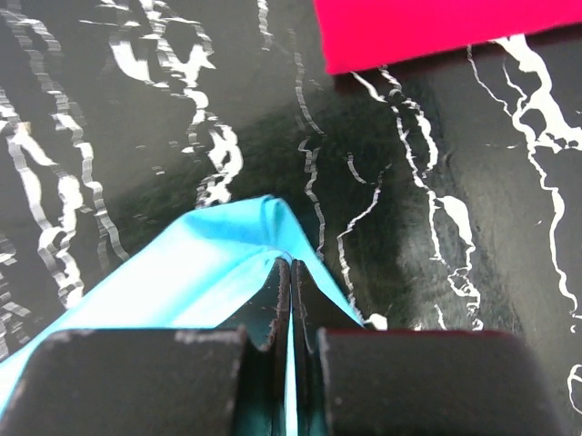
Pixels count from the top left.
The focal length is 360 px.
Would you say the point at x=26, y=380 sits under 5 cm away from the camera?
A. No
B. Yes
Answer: B
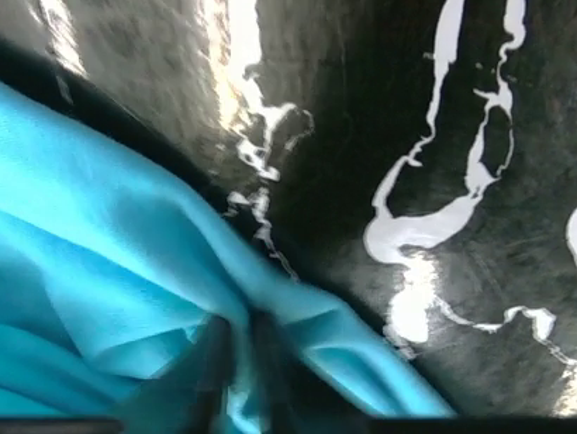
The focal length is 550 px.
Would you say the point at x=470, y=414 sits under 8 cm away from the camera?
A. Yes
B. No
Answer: B
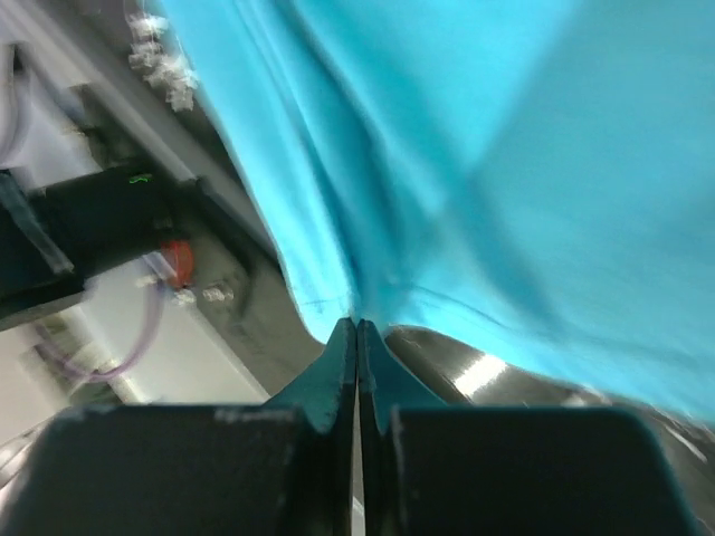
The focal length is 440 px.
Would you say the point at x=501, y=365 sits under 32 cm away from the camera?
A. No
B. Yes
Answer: B
